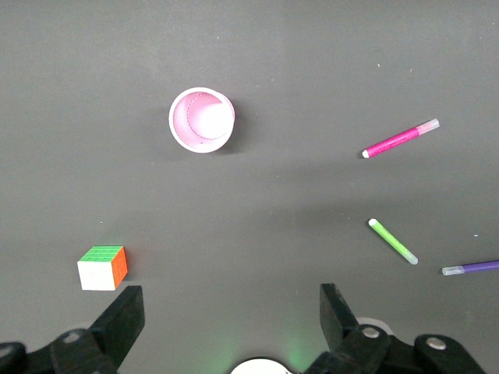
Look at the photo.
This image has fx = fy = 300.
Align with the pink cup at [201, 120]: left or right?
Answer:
left
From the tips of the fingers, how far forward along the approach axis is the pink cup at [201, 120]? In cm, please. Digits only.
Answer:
36.3
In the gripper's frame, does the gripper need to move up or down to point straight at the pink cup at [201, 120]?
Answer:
up
